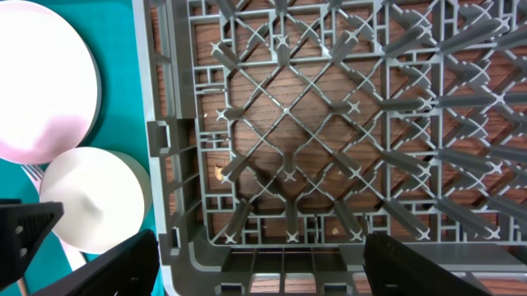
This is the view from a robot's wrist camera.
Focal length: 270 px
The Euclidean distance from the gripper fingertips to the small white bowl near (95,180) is 278 mm.
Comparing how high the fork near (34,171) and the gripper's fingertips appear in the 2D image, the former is higher.
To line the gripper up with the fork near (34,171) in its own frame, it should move 288 mm left and 96 mm down.
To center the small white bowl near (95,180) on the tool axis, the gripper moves 188 mm left and 88 mm down.
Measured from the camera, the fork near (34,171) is 334 mm away.
